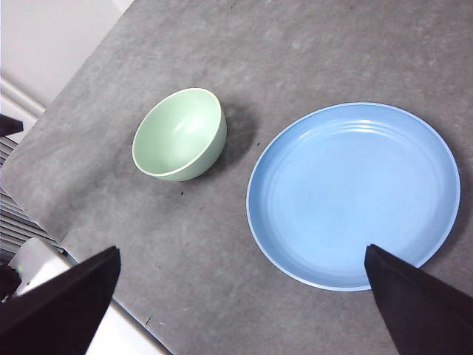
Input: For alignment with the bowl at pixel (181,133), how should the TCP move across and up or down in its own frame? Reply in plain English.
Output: It's 9.0 centimeters left and 4.6 centimeters down in the gripper's frame.
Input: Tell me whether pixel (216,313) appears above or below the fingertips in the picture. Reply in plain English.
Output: In the picture, pixel (216,313) is below the fingertips.
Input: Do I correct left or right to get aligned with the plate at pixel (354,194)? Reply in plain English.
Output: Right, judging by the image.
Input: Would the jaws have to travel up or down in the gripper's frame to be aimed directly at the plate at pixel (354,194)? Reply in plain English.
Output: Shift down.
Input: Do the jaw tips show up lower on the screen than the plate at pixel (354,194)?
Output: Yes.
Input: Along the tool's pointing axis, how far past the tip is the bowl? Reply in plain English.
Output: The bowl: 37.7 centimeters.
